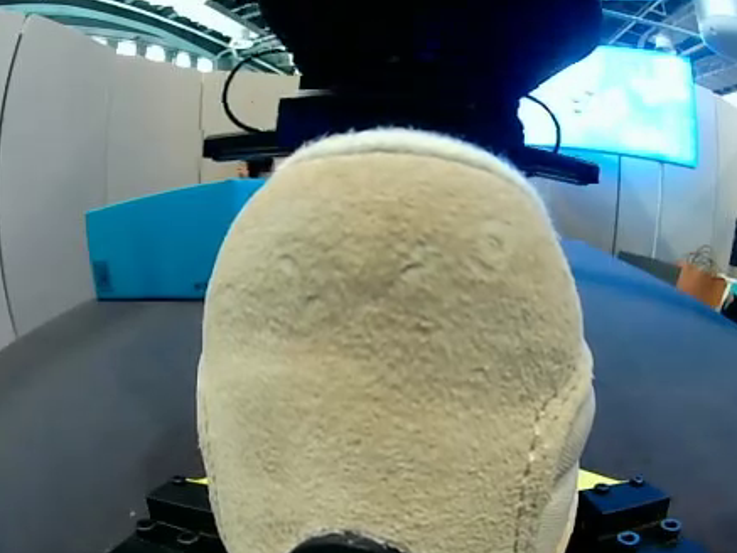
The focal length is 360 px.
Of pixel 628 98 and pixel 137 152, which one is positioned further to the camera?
pixel 137 152

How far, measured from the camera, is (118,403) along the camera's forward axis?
189 mm

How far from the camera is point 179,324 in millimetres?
333

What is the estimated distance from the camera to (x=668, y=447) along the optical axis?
4.81 inches

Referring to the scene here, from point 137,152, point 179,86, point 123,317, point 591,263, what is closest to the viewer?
point 123,317

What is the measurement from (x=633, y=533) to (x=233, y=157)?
0.504ft

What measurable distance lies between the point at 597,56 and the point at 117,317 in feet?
7.313

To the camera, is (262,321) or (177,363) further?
(177,363)

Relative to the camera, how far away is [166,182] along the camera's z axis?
1.990 meters

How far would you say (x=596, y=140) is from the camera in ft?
4.985

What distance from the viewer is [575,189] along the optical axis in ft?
6.040

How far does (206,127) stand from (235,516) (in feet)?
8.900

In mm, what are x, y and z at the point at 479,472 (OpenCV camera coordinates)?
(14, 26, 40)

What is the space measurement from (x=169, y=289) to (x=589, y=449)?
47.4cm

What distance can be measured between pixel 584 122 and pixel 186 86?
2466mm

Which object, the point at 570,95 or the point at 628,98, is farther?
the point at 570,95

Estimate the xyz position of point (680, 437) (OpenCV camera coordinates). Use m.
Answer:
(0.173, 0.084, 0.126)

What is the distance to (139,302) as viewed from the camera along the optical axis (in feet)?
1.400

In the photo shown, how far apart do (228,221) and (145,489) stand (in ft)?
1.021

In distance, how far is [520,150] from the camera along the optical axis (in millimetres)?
108

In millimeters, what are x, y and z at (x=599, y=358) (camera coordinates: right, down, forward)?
(180, 59, 231)

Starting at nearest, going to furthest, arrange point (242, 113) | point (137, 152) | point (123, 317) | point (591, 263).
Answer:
point (123, 317)
point (591, 263)
point (137, 152)
point (242, 113)

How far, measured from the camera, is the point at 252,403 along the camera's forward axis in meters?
0.047
